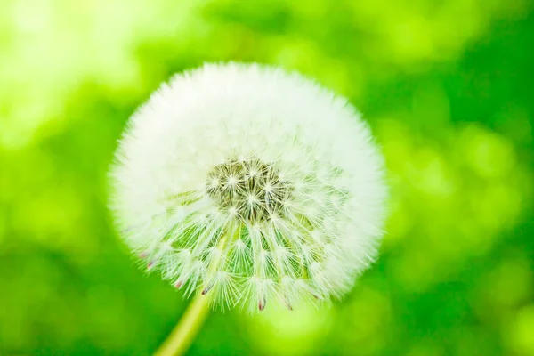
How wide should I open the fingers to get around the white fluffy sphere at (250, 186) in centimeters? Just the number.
4.4

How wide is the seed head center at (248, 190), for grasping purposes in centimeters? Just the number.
1.3

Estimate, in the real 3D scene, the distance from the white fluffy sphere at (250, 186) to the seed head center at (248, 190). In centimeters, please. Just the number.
0.1

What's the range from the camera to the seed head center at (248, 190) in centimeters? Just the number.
13.6

